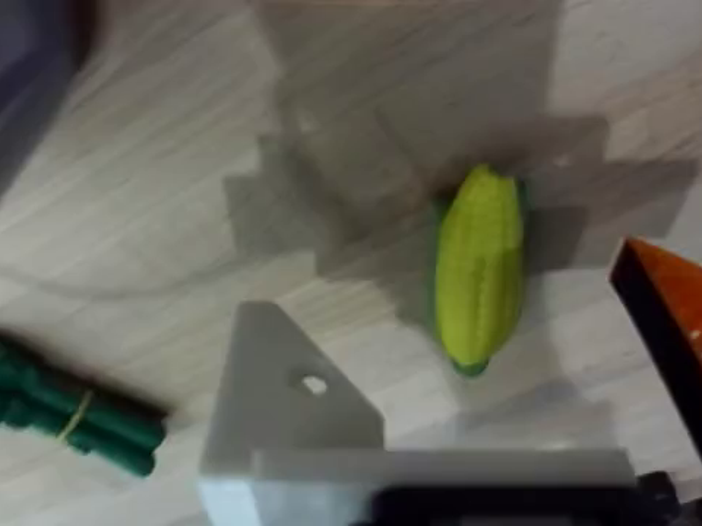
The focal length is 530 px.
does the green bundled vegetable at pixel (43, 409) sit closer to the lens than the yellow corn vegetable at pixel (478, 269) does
nope

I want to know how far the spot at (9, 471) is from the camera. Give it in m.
Its depth is about 0.254 meters.

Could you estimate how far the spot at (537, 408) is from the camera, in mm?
Roughly 259 millimeters from the viewpoint.

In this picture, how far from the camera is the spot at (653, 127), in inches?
Looks like 7.5 inches.

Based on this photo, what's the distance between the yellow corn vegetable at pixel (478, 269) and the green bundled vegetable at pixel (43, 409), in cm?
~18.6 centimeters

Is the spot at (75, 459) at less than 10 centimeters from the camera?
nope

